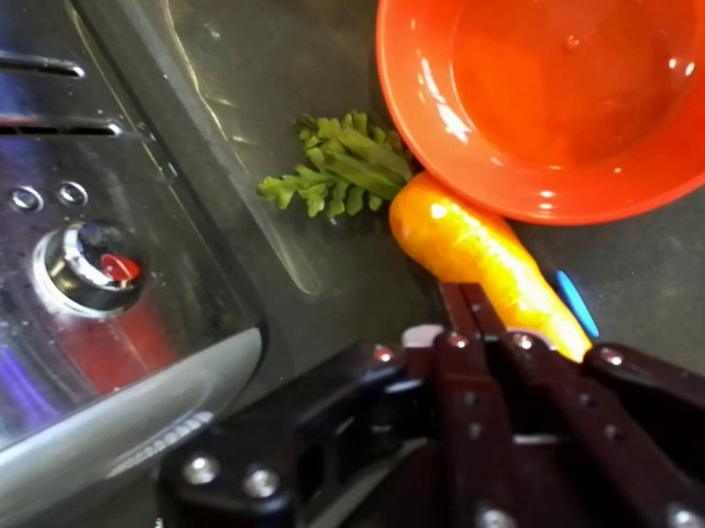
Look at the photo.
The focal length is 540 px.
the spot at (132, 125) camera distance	275 millimetres
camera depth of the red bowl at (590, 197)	202 millimetres
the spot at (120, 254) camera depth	209 millimetres
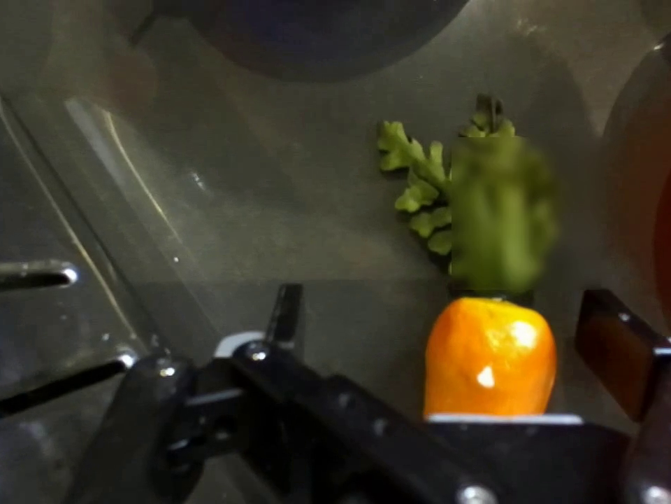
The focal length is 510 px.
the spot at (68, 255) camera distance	177 millimetres
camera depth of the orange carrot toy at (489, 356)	149 millimetres
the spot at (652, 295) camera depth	174 millimetres
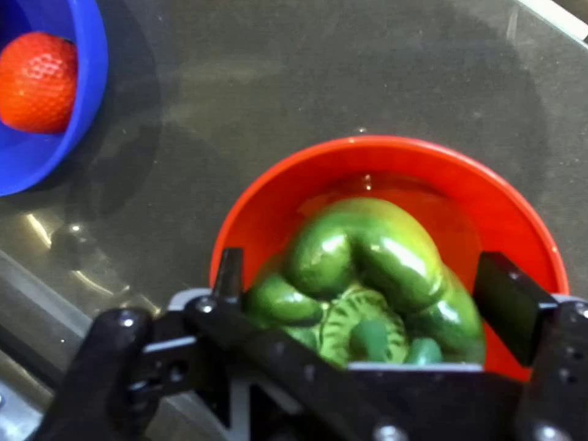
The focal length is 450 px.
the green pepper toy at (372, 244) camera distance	138 millimetres
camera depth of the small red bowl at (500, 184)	160 millimetres
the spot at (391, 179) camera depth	202 millimetres
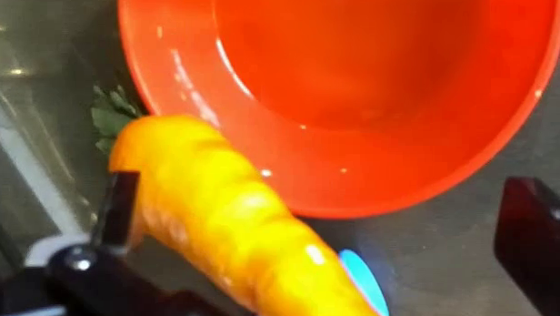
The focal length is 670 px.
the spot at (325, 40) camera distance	255 millimetres
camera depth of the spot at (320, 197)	231 millimetres
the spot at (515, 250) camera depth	163 millimetres
